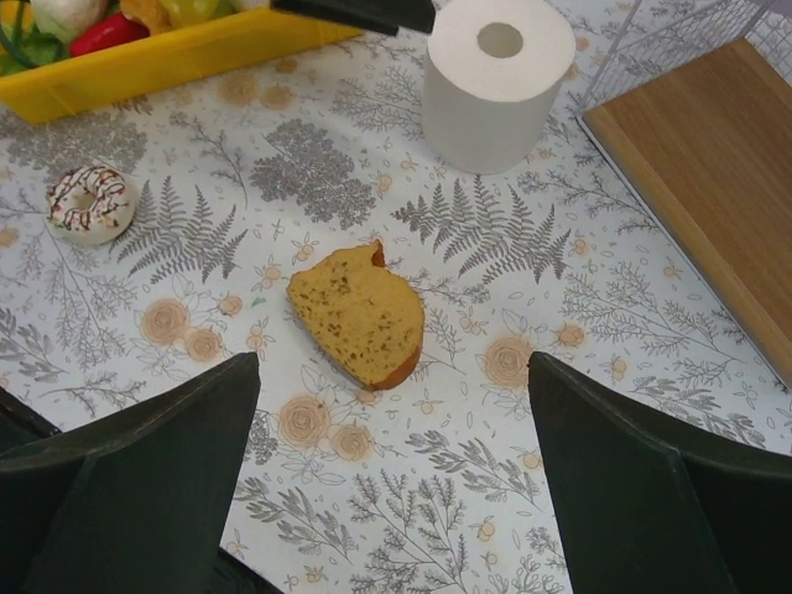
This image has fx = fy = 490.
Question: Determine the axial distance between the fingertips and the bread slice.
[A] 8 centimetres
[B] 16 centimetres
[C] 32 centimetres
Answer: B

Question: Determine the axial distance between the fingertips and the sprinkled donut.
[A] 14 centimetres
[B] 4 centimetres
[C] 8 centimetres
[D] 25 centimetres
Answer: D

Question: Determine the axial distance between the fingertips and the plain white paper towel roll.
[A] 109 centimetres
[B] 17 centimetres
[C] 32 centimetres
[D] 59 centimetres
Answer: C

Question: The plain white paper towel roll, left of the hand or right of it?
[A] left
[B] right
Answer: B

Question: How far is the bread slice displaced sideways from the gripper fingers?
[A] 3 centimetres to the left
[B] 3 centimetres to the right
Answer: A

